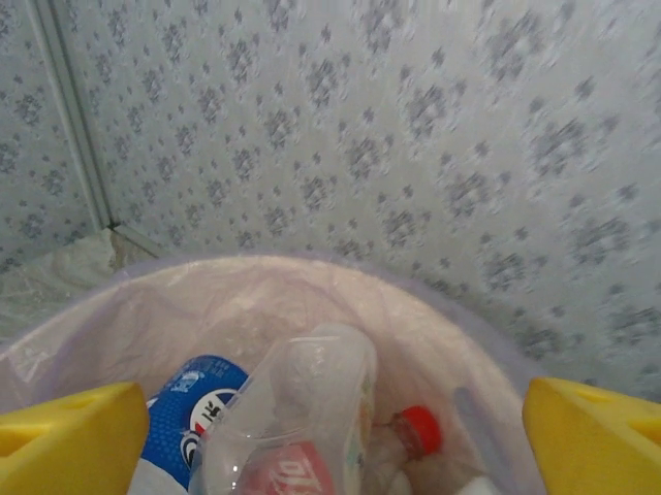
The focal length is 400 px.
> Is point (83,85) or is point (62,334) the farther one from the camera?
point (83,85)
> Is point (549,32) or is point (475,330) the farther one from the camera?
point (549,32)
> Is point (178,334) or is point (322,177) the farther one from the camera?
point (322,177)
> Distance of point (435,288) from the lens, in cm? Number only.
45.3
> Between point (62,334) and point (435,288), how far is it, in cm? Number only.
35.5
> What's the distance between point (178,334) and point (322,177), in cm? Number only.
26.5
